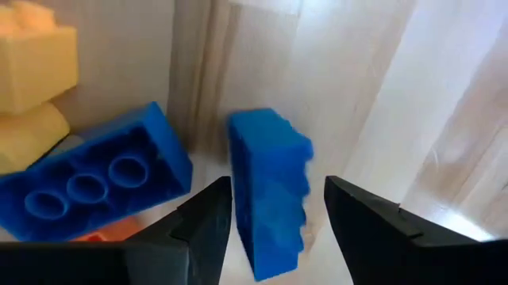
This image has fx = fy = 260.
(1) After a left-right flip of the picture, where would the small blue block at column 270, row 197 sit relative to the yellow block at column 36, row 58: right or left?
Solution: left
(2) To make more packing room between the gripper and the yellow block at column 36, row 58, which direction should the yellow block at column 36, row 58 be pushed, as seen from the camera, right or left?
Solution: left
(3) If the longer blue block at column 94, row 186 slid steadily rightward across the picture while the small blue block at column 270, row 197 stayed put, would their side-to-side gap shrink at first?
Solution: yes
(4) To keep the longer blue block at column 94, row 186 in the shot while discarding one half, right or left, which half goes?
Solution: right
